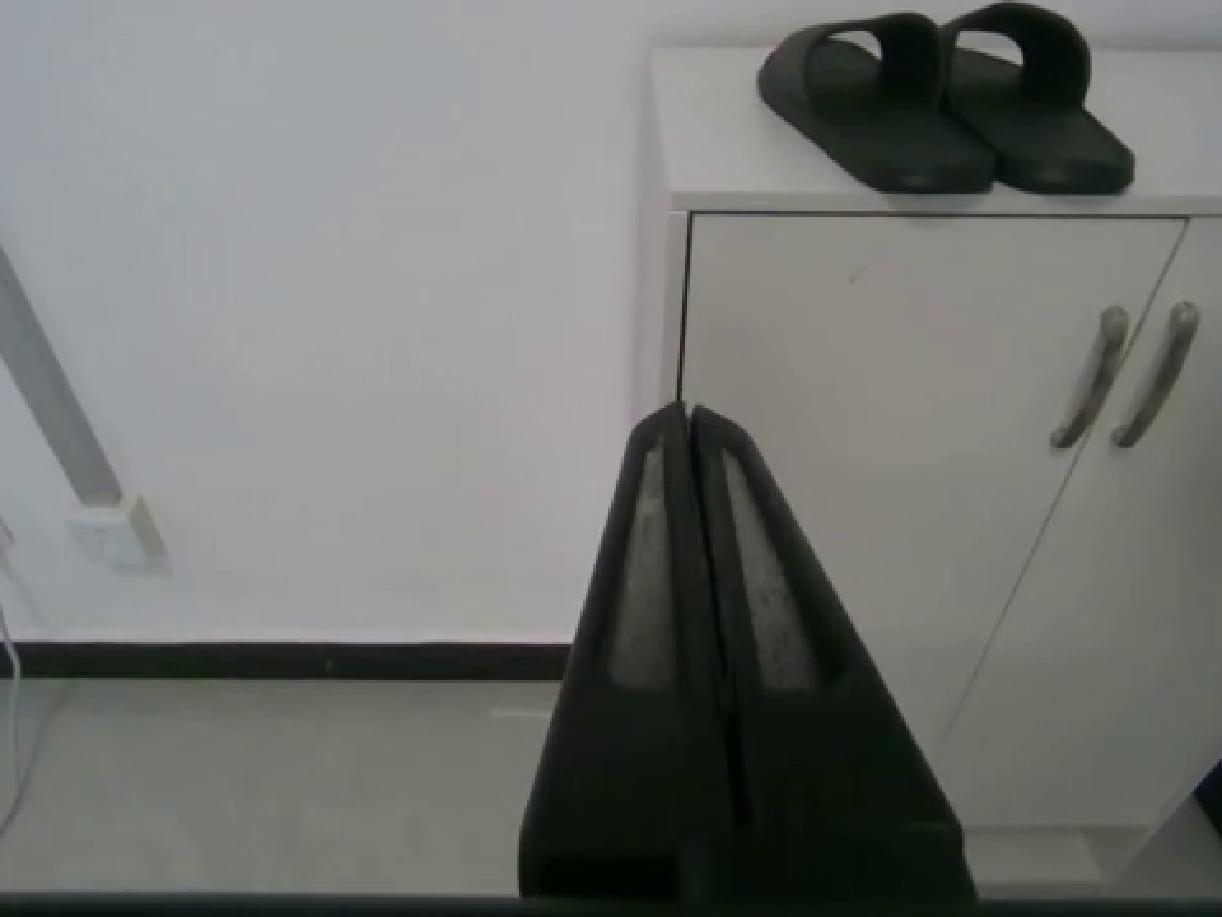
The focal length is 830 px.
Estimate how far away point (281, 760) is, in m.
0.89
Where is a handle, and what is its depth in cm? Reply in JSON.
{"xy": [1113, 319], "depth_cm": 39.3}
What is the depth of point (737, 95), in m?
0.46
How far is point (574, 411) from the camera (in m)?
0.73
